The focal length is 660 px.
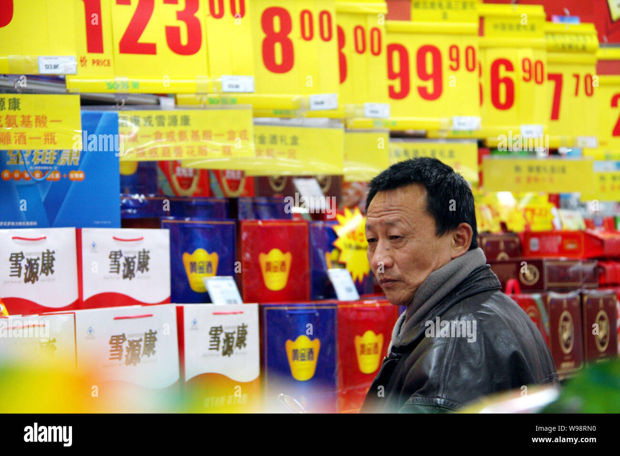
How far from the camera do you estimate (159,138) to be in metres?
3.63

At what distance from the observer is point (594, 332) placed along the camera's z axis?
5.78 m

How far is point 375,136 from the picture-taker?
4875 millimetres

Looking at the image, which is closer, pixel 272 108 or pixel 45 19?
pixel 45 19

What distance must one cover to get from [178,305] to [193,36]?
1534 millimetres

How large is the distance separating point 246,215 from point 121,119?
997 mm

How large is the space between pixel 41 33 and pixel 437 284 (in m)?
2.57

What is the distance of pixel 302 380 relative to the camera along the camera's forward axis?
388 centimetres

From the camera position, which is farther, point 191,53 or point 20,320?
point 191,53

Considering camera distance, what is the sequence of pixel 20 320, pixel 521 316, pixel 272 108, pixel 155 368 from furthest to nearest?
1. pixel 272 108
2. pixel 155 368
3. pixel 20 320
4. pixel 521 316

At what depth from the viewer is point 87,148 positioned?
3322 millimetres

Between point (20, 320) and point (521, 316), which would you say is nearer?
point (521, 316)

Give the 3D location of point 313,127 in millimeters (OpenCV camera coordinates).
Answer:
(21, -678, 4438)

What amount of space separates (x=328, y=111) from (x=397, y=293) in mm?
2816

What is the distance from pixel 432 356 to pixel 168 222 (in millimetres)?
2494

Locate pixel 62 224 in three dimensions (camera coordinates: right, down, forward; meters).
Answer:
(-1.21, -0.02, 3.23)

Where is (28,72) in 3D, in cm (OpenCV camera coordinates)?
(-137, -76, 321)

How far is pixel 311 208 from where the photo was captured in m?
4.54

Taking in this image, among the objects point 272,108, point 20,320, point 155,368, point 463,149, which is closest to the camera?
point 20,320

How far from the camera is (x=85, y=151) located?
331 cm

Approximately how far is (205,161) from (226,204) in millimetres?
359

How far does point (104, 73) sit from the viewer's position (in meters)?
3.54

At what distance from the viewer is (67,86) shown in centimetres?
345
